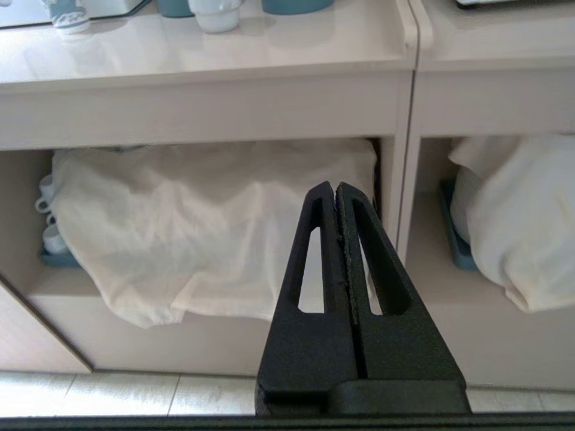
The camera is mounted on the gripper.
[request] From where this photo was taken, how far away is the spot at (507, 88)?
[reply] roughly 17.3 inches
[request] distance from camera to the cream cloth @ (205, 227)?
[reply] roughly 31.3 inches
[request] What's the distance from my viewpoint to the spot at (172, 360)?
[reply] roughly 41.9 inches
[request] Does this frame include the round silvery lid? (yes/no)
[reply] no
